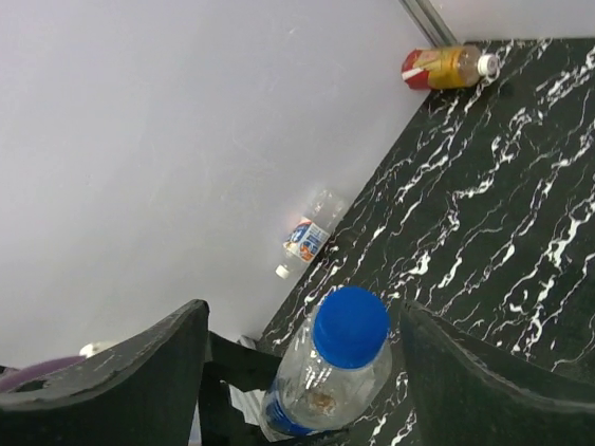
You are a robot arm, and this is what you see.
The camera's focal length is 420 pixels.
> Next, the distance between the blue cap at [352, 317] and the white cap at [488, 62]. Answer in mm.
approximately 664mm
